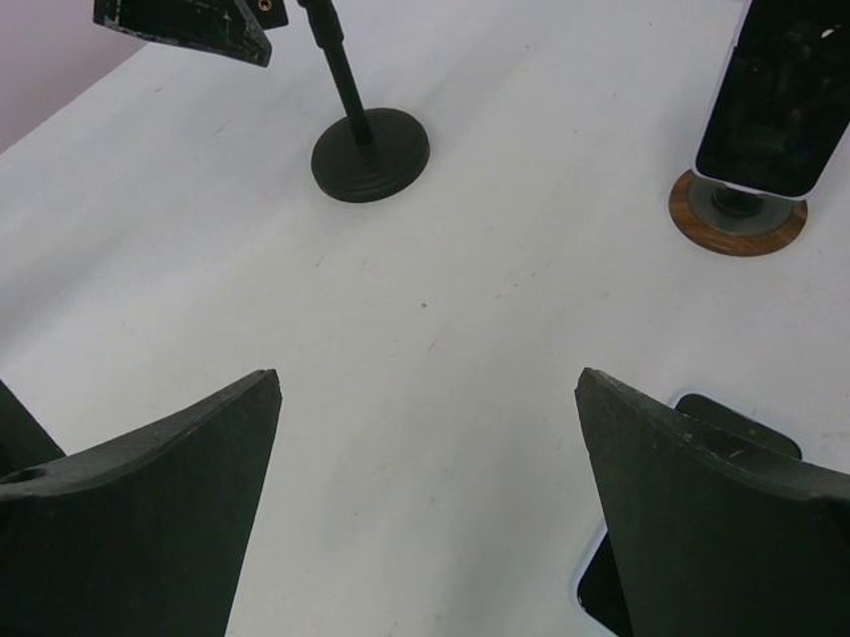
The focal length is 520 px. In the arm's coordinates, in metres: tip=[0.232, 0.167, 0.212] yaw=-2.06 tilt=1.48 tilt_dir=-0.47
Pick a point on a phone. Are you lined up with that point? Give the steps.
Phone: at (780, 113)
Going straight down, the gripper lands at: (489, 530)
Error right in the image ≈ 0.192 m
Error up in the image ≈ 0.197 m
Image right, in the arm's axes = (cos(yaw), sin(yaw)) = (cos(-2.06), sin(-2.06)) = (-0.470, -0.883)
Image up, in the arm's axes = (-sin(yaw), cos(yaw)) = (0.883, -0.470)
Move = error right * image right + error up * image up = 0.192 * (-0.470, -0.883) + 0.197 * (0.883, -0.470) = (0.084, -0.262) m
New position = tip + move = (0.232, 0.167) + (0.084, -0.262) = (0.316, -0.095) m
Length of the move = sqrt(0.084^2 + (-0.262)^2) = 0.275 m
Lined up (within 0.02 m)? 0.275 >= 0.02, so no
